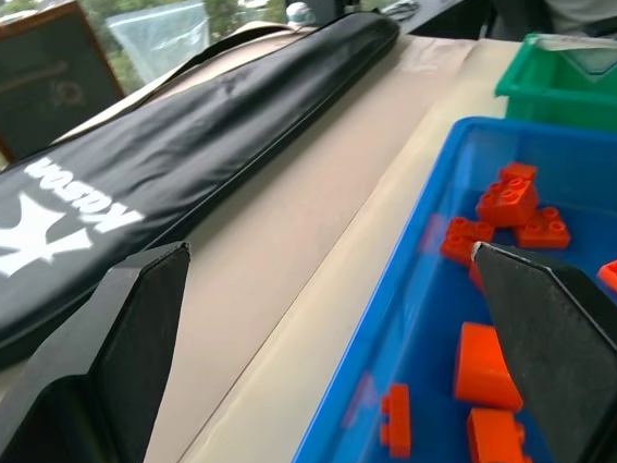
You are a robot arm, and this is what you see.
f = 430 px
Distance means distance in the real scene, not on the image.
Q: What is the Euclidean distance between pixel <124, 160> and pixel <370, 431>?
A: About 27.3 cm, straight-line.
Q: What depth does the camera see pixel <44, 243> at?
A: About 27.6 cm from the camera.
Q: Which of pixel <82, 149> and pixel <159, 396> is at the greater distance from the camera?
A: It would be pixel <82, 149>.
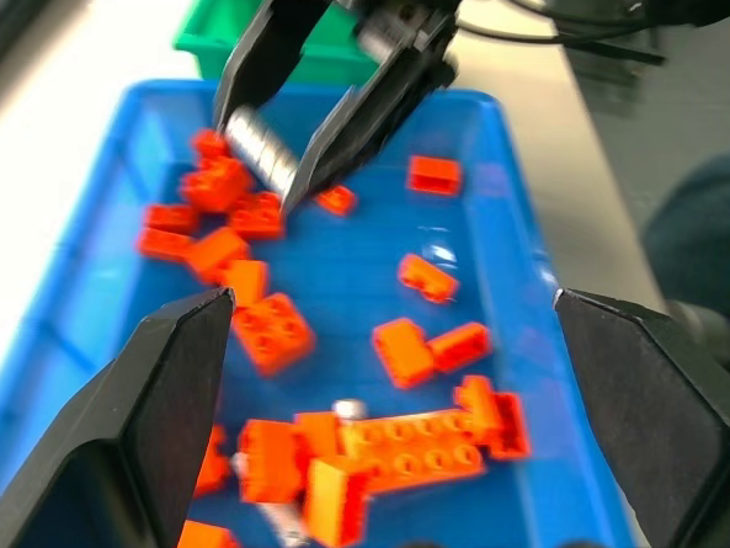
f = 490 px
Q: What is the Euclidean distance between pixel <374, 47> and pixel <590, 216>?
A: About 19.7 cm, straight-line.
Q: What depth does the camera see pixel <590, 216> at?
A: About 31.7 cm from the camera.
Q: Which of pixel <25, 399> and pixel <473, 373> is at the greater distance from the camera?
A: It would be pixel <473, 373>.
